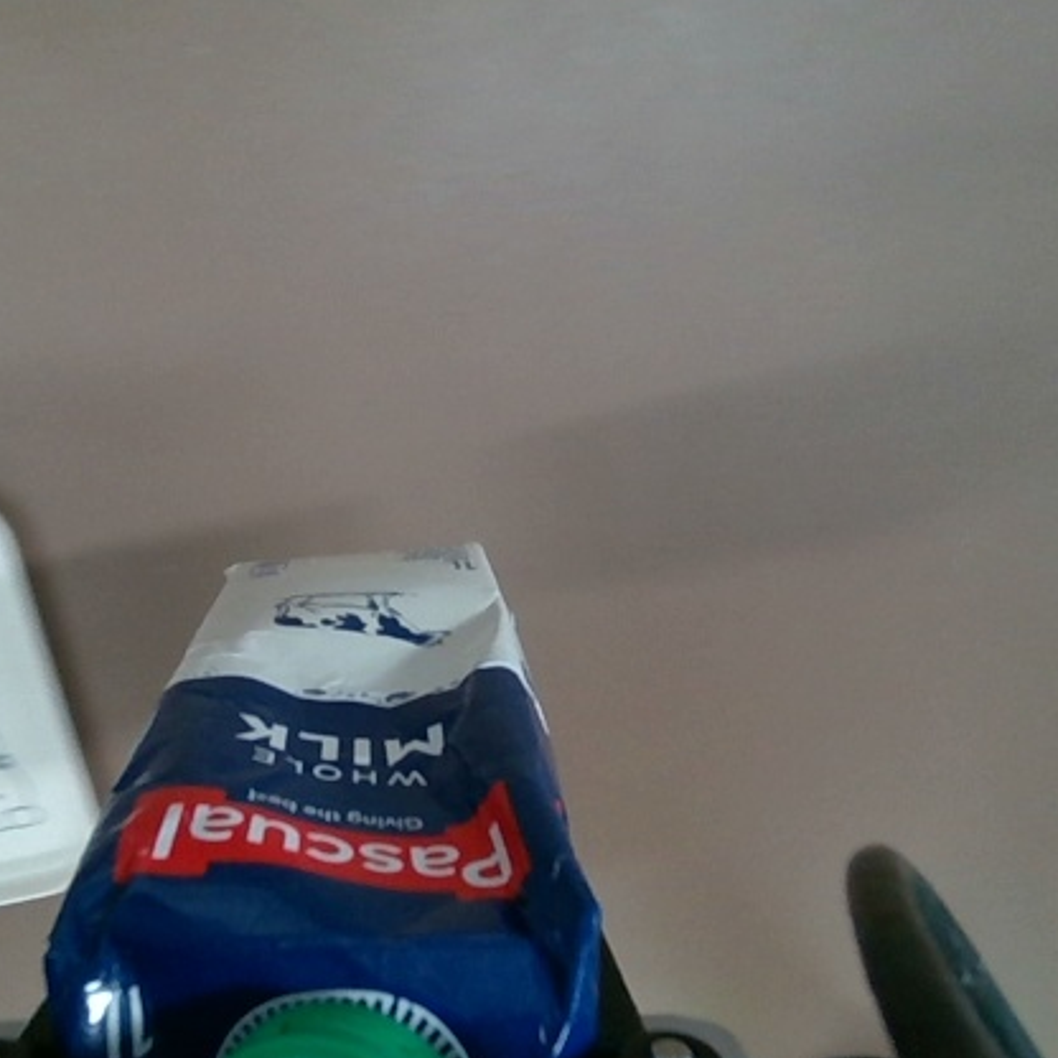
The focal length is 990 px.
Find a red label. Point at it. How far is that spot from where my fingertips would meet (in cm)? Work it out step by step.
Where the fingertips would meet: at (348, 949), depth ≈ 16.4 cm
Red label: at (184, 830), depth ≈ 12.4 cm
Forward = object depth - fingertip depth = 12.4 - 16.4 = -4.0 cm
Right of the fingertips ≈ -1.8 cm
Down from the fingertips ≈ -3.0 cm
Total distance = √(forward² + right² + down²) = √((-4.0)² + (-1.8)² + (-3.0)²) = 5.3 cm
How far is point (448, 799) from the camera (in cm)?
14.1
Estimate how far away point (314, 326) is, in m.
0.44
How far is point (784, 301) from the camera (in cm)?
45.7
